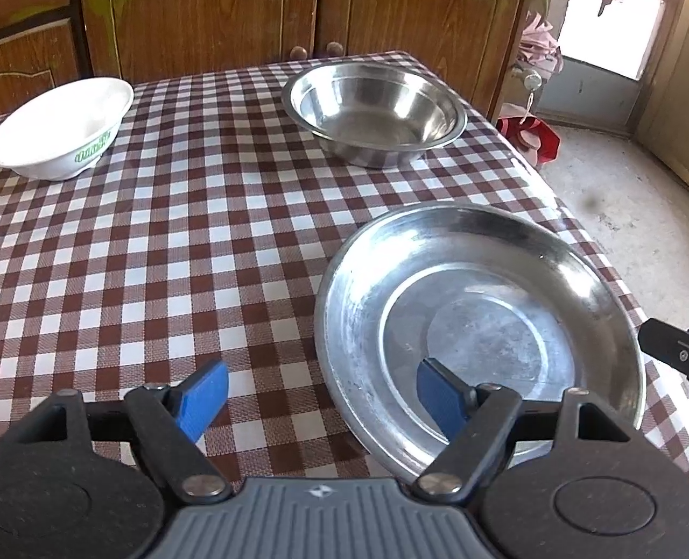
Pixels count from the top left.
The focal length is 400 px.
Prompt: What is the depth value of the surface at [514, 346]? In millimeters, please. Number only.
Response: 235

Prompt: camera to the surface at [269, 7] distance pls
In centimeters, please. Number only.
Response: 49.6

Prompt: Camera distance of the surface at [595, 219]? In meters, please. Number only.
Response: 1.097

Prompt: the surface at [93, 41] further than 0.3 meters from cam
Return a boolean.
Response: True

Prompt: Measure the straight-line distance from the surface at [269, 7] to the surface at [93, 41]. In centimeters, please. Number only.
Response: 28.4

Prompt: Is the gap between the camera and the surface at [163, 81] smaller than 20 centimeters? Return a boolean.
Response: False

